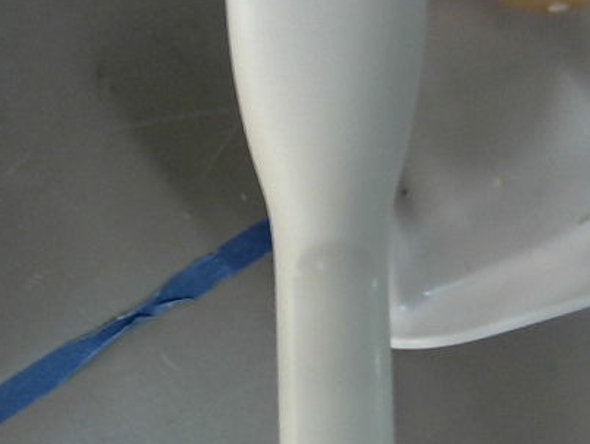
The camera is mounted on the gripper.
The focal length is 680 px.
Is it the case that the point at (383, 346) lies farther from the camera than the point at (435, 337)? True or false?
false
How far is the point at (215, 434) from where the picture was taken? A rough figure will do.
21 cm
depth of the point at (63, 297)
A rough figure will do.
20 cm
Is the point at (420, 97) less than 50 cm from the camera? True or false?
true
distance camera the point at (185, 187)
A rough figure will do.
20 cm
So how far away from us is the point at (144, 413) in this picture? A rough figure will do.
21 cm
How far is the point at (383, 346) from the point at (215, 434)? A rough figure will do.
10 cm
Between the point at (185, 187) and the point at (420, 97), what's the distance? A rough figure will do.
8 cm
